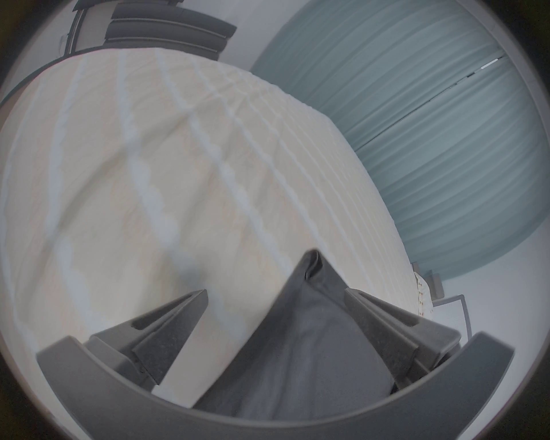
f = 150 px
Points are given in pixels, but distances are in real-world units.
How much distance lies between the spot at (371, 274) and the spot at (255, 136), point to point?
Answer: Best guess: 35.2 cm.
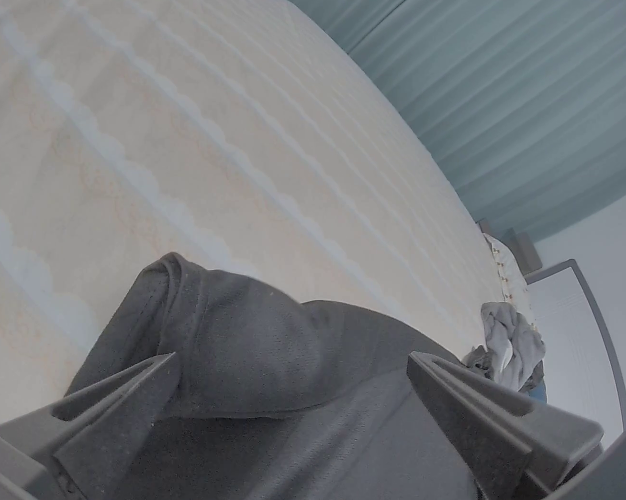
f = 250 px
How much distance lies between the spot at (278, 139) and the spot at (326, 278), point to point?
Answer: Best guess: 14.0 cm.
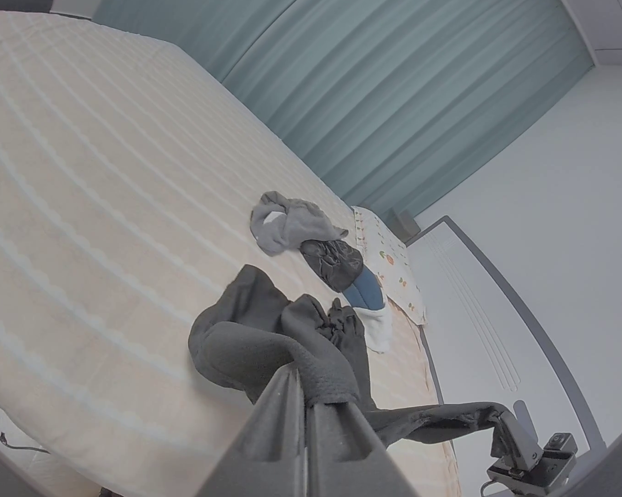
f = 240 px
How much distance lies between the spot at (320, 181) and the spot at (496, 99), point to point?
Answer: Best guess: 142.3 cm.
